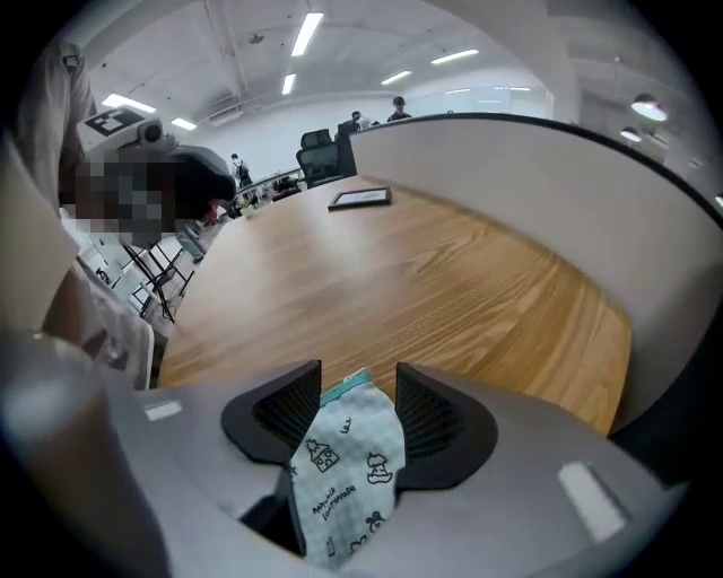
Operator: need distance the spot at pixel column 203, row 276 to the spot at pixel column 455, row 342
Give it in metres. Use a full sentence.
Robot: Going straight from the spot at pixel column 203, row 276 to the spot at pixel column 455, row 342 covers 0.635 metres.
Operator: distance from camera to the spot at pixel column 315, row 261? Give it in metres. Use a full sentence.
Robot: Relative to the camera, the spot at pixel column 315, row 261 sits at a depth of 0.341 metres.
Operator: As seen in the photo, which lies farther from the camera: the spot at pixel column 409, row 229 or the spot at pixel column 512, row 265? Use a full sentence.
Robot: Between the spot at pixel column 409, row 229 and the spot at pixel column 512, row 265, the greater distance from the camera belongs to the spot at pixel column 409, row 229.
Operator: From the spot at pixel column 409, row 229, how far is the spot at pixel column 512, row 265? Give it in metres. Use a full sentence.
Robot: The spot at pixel column 512, row 265 lies at a distance from the spot at pixel column 409, row 229 of about 0.220 metres.
